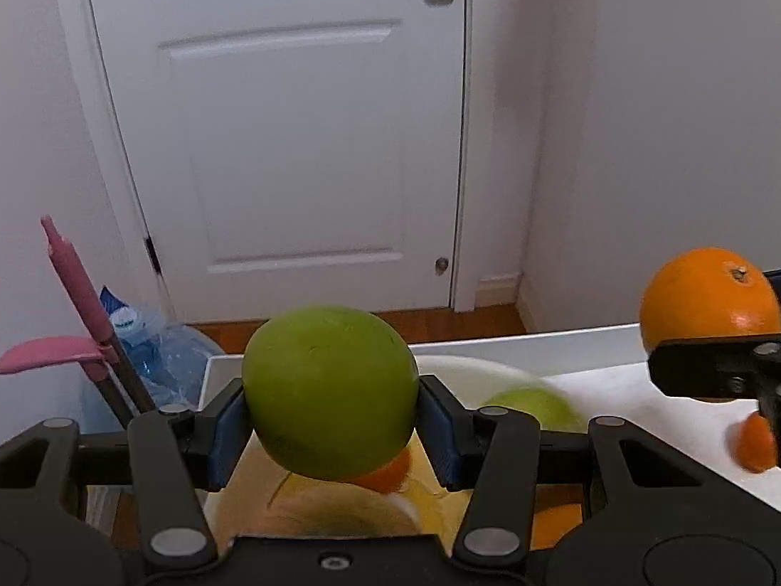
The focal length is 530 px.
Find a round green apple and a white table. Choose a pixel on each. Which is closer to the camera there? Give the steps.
Round green apple: pixel (329, 391), depth: about 12.6 cm
White table: pixel (663, 416), depth: about 26.3 cm
Depths: 12.6 < 26.3
Answer: round green apple
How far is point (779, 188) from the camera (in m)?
0.424
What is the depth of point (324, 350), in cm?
12.9
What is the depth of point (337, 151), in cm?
114.6
